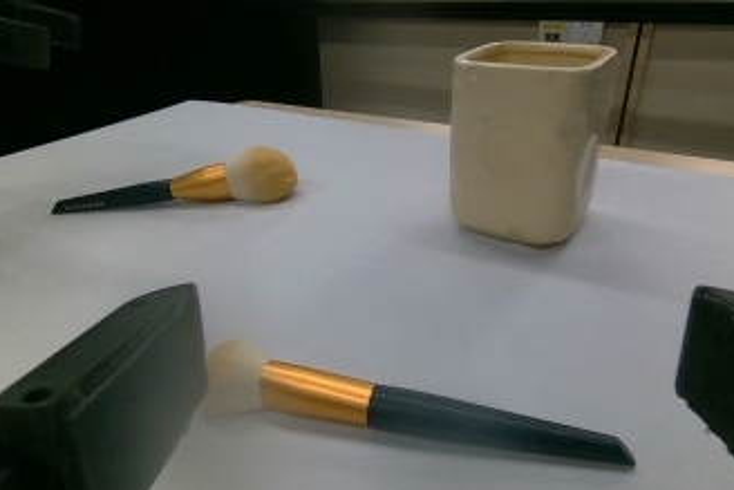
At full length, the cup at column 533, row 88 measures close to 0.133 m.
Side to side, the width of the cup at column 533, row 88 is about 0.089 m.
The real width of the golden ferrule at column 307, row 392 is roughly 0.019 m.
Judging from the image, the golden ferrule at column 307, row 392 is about 0.045 m long.
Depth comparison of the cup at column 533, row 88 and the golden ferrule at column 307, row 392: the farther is the cup.
